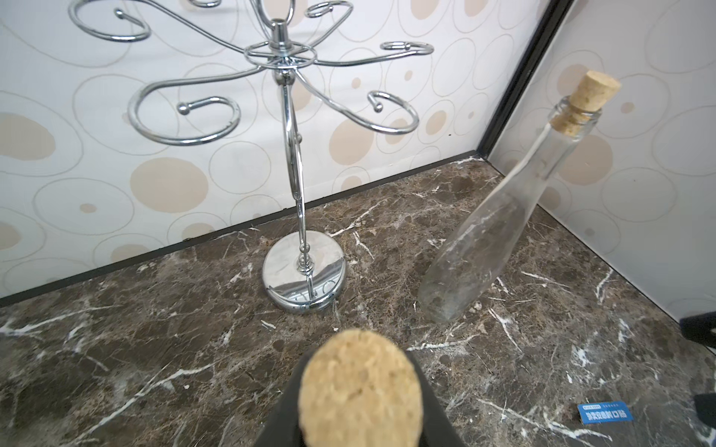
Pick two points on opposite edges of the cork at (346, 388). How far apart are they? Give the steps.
True span ≈ 3.2 cm
Opposite edges: (300, 388), (420, 388)
Apparent span = 420 - 300 = 120 px
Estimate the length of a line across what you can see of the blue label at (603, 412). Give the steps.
True span ≈ 6.6 cm
Opposite edges: (580, 414), (629, 410)
Apparent span = √((629 - 580)² + (414 - 410)²) = 49 px
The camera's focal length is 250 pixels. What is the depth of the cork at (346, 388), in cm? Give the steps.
Depth = focal length × true span / apparent span = 250 × 3.2 / 120 = 6.7 cm
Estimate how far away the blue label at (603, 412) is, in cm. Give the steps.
Depth = focal length × true span / apparent span = 250 × 6.6 / 49 = 33.7 cm
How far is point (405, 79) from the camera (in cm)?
47.9
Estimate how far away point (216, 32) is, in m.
0.312
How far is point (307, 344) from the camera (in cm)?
37.1
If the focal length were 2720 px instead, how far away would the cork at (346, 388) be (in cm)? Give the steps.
Depth = focal length × true span / apparent span = 2720 × 3.2 / 120 = 72.5 cm
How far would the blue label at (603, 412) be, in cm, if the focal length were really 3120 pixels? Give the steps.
Depth = focal length × true span / apparent span = 3120 × 6.6 / 49 = 420.2 cm
